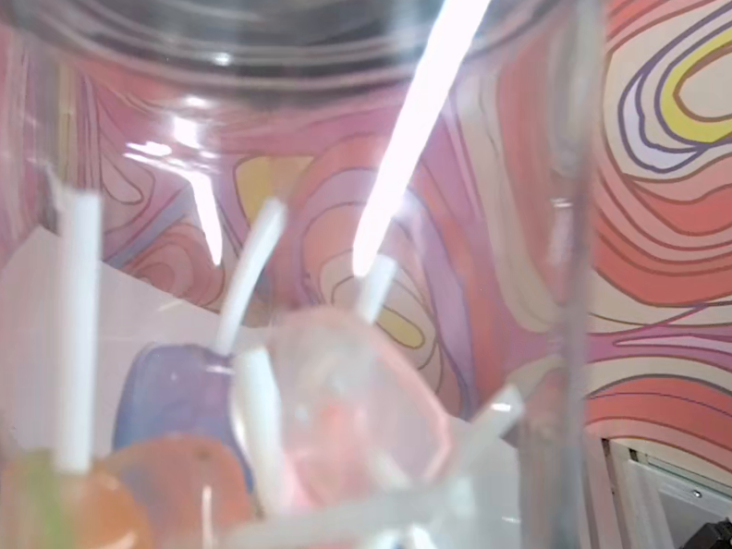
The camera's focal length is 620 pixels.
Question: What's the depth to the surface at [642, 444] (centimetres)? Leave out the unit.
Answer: 76.0

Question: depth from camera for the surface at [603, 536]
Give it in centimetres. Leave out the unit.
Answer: 62.2

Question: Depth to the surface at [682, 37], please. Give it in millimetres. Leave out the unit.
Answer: 619

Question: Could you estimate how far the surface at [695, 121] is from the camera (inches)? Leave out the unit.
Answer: 25.2

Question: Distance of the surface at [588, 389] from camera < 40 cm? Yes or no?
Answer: No.

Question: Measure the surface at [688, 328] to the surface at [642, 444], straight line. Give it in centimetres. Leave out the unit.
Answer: 13.7

